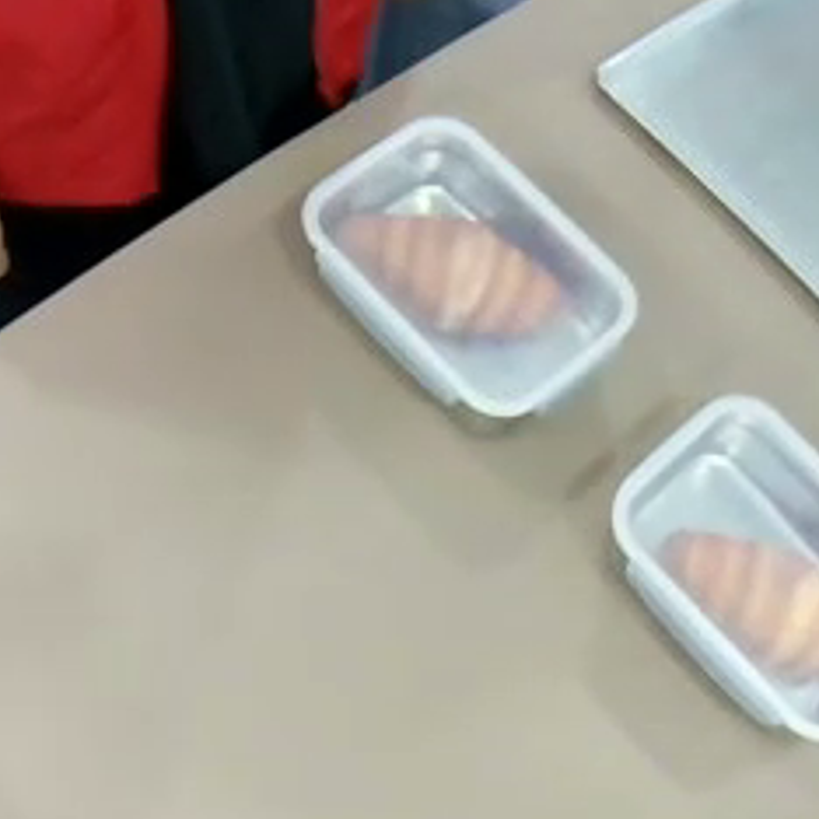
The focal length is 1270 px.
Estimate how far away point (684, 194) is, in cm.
83.3
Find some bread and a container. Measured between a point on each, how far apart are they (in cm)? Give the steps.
Bread: at (453, 274), depth: about 79.4 cm
Container: at (740, 477), depth: about 76.3 cm
Difference in the image plane: about 21.9 cm
Depth difference = 79.4 - 76.3 = 3.1 cm
Straight-line distance = sqrt(difference in the image plane^2 + depth difference^2) = sqrt(21.9^2 + 3.1^2) = 22.1 cm
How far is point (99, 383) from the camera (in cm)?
75.6
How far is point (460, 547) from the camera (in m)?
0.740
